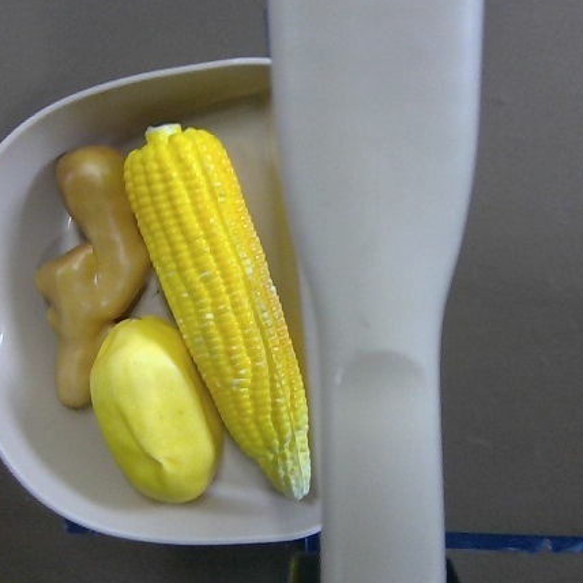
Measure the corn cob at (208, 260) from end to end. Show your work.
Physical size ≈ 18.5 cm
Endpoints: (160, 126), (295, 498)
Size in the image = √((295 − 160)² + (498 − 126)²) = 396 px
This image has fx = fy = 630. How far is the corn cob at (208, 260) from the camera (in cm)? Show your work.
Distance = focal length × physical size / size in the image = 630 × 18.5 / 396 = 29.4 cm
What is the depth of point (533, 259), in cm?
31.5
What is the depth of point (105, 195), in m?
0.304
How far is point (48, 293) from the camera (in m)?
0.318
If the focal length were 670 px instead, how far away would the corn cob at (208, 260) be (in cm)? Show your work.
Distance = focal length × physical size / size in the image = 670 × 18.5 / 396 = 31.3 cm
